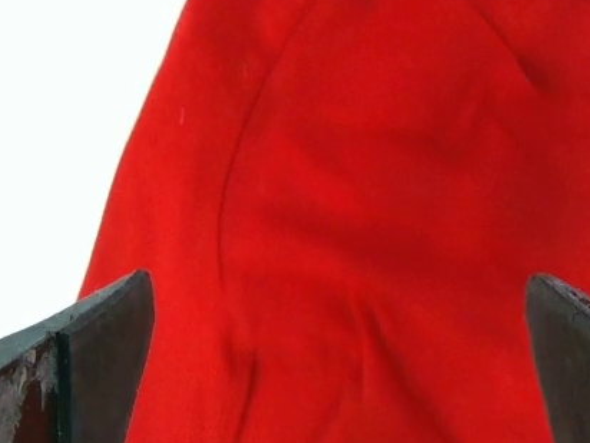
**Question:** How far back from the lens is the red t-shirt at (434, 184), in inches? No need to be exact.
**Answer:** 10in

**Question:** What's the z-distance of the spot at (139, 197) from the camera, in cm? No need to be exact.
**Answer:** 31cm

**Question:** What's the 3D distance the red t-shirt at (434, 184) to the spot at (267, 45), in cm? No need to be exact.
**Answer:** 10cm

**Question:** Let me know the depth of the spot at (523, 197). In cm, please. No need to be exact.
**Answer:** 25cm

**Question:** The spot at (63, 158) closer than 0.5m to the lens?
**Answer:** Yes

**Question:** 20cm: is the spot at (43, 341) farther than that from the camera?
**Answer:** No

